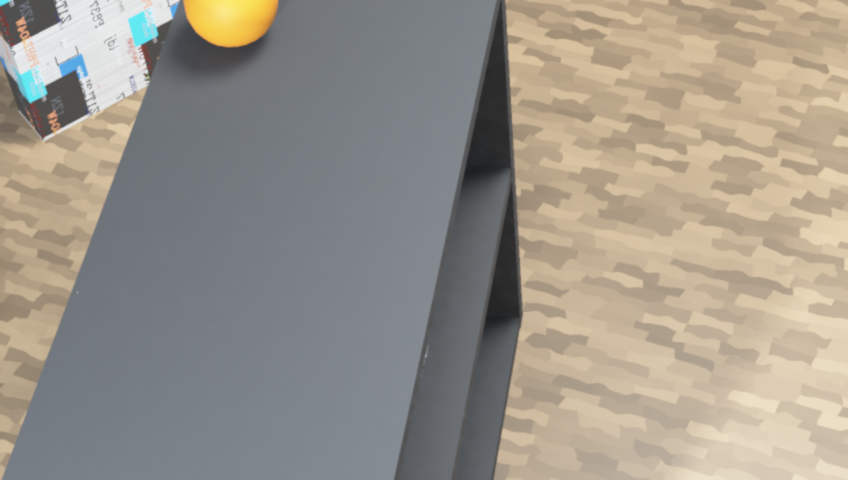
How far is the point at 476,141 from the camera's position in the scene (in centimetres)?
143.1

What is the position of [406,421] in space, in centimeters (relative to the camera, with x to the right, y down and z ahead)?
(-1.0, 10.6, 106.5)

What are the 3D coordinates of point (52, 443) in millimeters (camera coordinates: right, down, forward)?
(-219, 120, 1073)

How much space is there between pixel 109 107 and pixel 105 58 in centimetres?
6.2

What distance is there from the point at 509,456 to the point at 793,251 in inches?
13.14

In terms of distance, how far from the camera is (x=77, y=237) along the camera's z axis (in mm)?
1718

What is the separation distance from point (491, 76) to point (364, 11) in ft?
0.43

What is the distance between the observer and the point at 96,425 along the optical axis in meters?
1.08

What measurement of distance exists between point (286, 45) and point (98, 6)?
0.52 metres

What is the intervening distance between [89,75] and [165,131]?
58.2cm

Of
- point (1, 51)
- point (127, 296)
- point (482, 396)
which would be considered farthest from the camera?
point (1, 51)

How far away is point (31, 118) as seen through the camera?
1793 millimetres

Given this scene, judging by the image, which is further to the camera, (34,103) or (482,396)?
(34,103)

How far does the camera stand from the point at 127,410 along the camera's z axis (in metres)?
1.08

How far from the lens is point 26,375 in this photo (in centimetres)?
161.9

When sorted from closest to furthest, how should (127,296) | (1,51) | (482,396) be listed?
(127,296) < (482,396) < (1,51)

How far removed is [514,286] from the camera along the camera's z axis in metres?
1.57

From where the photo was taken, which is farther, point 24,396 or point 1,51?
point 1,51

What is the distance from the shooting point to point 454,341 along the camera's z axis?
1344mm

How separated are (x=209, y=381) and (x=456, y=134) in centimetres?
24.4

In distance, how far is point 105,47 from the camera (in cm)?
177.4

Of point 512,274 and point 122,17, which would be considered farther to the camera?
point 122,17

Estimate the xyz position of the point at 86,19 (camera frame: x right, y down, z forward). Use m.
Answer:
(-0.322, -0.210, 1.737)
